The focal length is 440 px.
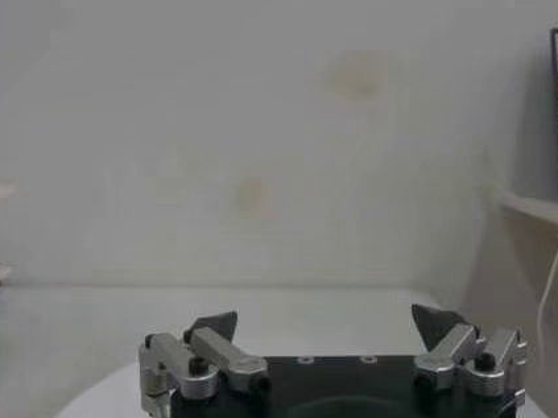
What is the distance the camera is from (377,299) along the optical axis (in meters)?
0.625

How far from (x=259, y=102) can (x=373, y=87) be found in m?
0.166

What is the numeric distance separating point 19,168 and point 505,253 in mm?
738

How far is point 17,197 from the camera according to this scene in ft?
2.013

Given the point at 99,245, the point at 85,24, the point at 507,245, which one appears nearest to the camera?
the point at 85,24

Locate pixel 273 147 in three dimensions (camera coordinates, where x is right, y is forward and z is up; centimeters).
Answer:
(-0.6, 62.5, 8.8)

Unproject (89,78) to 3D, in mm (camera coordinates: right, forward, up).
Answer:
(-250, 592, 172)

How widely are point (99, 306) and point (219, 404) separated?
19.50 inches

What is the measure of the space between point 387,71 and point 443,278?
1.104 feet

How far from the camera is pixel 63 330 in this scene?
0.517m

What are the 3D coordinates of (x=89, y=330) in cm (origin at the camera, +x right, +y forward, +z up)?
(-22.1, 51.8, -14.2)

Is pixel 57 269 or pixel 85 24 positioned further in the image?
pixel 57 269

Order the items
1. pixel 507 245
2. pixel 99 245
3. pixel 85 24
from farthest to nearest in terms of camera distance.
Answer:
pixel 507 245 > pixel 99 245 > pixel 85 24

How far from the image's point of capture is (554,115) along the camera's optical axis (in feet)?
2.135

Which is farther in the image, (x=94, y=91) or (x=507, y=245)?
(x=507, y=245)

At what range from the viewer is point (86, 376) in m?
0.431

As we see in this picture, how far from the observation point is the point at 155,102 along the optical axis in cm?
60.2

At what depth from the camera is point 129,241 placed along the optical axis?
24.99 inches

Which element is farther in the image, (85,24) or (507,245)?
(507,245)

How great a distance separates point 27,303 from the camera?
58.2 cm

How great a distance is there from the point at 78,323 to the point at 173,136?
26.8 cm

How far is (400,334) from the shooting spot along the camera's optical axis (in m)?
0.528

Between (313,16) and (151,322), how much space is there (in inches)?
17.81
